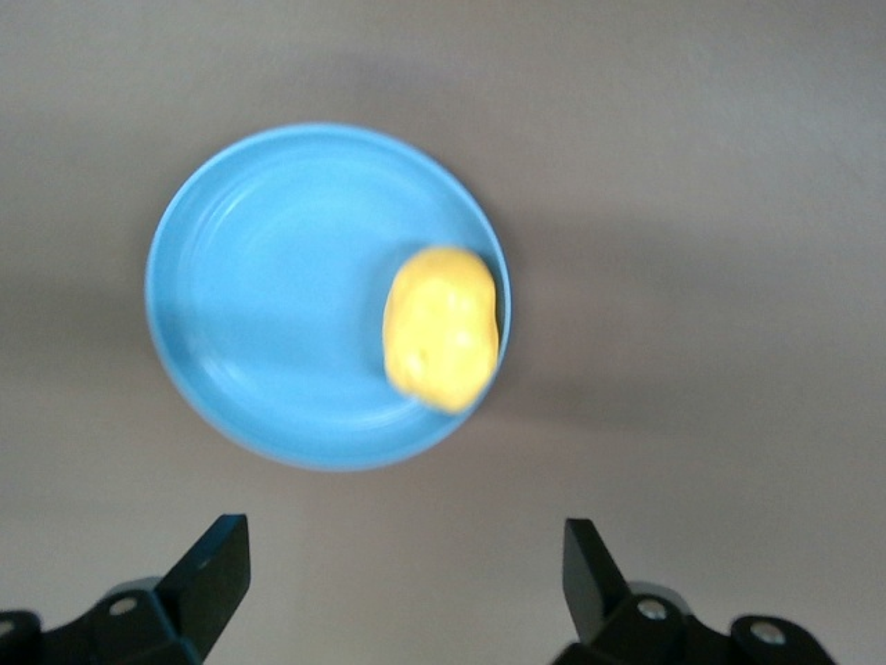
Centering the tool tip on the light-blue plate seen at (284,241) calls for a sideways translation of 3.1 inches to the left.
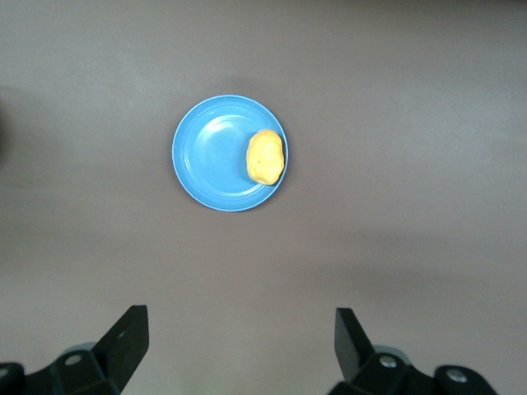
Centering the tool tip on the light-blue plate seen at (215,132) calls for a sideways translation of 2.9 inches to the left.
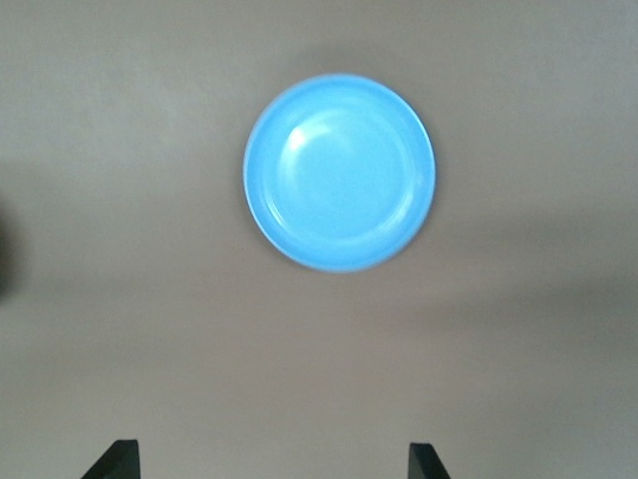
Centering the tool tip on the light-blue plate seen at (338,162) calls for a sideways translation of 1.8 inches to the right.
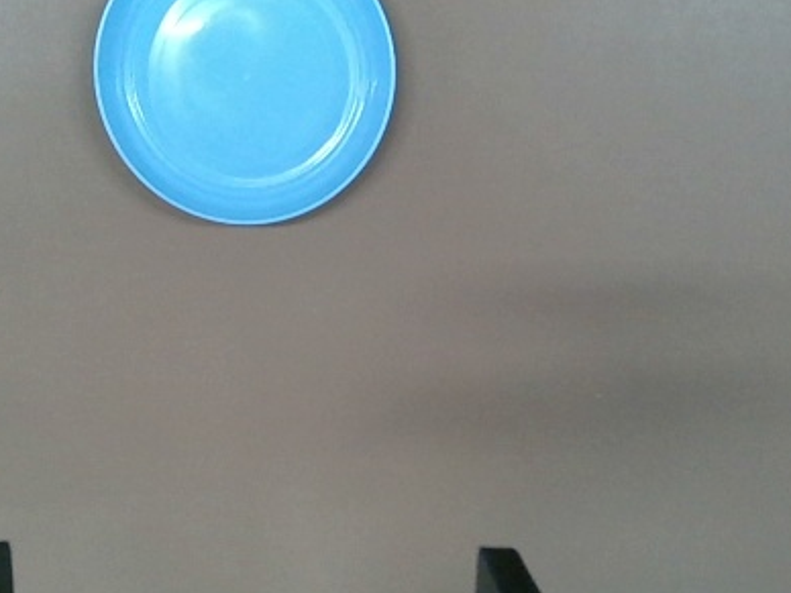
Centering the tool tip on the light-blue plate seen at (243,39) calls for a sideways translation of 1.1 inches to the left.
